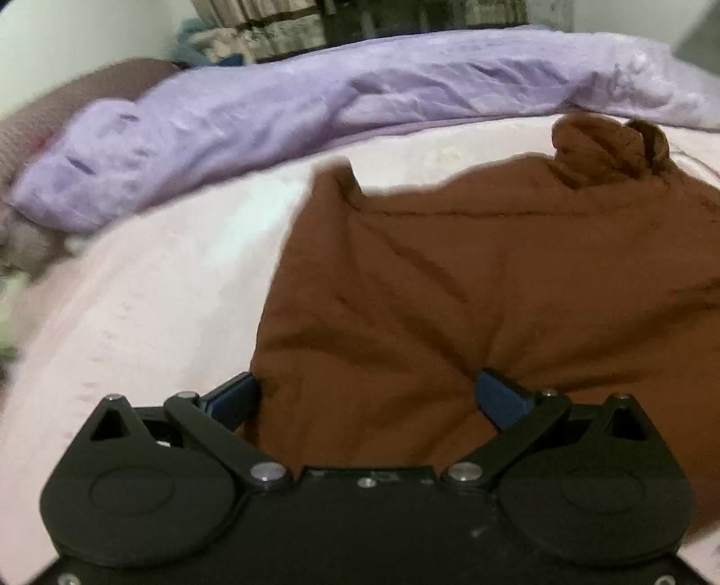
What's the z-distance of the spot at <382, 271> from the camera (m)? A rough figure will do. Approximately 0.17 m.
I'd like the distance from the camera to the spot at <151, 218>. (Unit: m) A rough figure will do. The depth is 0.42 m.
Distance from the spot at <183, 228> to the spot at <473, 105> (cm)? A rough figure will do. The distance is about 42 cm.
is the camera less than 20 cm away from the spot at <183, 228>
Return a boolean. False
